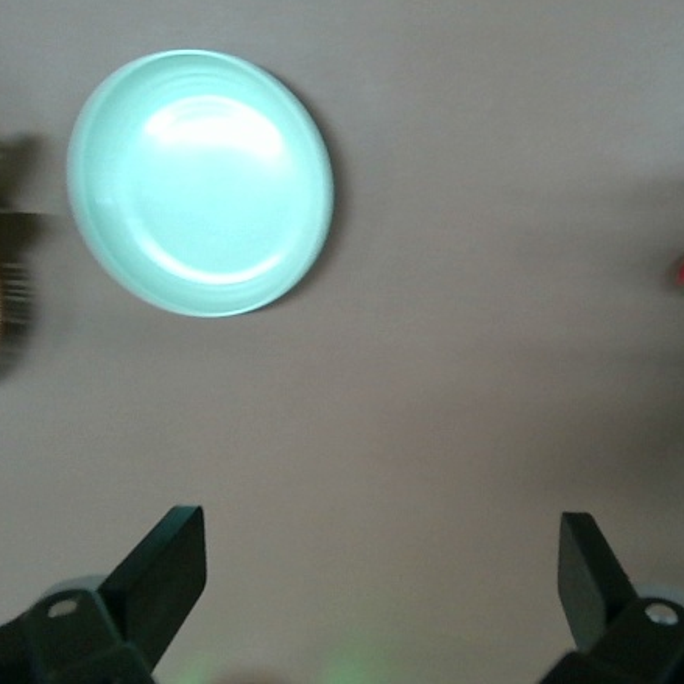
[request] What's the lateral misalignment of the mint-green plate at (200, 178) relative to the jaws?
[reply] 16.3 cm left
